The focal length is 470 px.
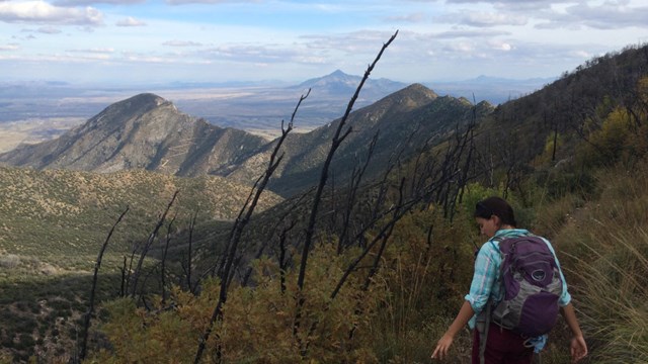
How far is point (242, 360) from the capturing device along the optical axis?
9.36 ft

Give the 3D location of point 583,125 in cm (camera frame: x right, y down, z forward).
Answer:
(1242, -269, 2261)

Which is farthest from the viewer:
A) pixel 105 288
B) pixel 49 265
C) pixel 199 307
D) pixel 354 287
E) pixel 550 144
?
pixel 49 265

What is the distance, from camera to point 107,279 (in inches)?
1921

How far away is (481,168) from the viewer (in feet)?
37.8

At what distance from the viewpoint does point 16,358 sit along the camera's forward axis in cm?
3006

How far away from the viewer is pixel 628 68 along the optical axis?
1686 inches

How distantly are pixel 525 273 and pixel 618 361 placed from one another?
1179 millimetres

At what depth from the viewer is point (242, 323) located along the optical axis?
292cm

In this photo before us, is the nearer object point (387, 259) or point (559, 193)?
point (387, 259)

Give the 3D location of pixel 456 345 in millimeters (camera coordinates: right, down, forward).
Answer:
(1304, 1614, 4668)

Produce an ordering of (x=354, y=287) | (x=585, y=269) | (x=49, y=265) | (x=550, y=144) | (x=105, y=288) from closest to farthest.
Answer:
(x=354, y=287) < (x=585, y=269) < (x=550, y=144) < (x=105, y=288) < (x=49, y=265)

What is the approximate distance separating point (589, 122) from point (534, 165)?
3.82 metres

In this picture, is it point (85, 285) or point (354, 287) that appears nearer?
point (354, 287)

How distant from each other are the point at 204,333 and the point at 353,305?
1.01 m

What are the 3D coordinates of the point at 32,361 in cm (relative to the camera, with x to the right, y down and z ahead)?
(-215, 133, 349)

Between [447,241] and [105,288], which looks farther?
[105,288]

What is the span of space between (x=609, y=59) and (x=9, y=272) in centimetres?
6724

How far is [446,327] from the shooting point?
488 cm

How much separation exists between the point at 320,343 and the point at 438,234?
2.83m

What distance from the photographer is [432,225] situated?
5352 millimetres

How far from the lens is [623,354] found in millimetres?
3723

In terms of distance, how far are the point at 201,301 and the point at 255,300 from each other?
1.16 feet
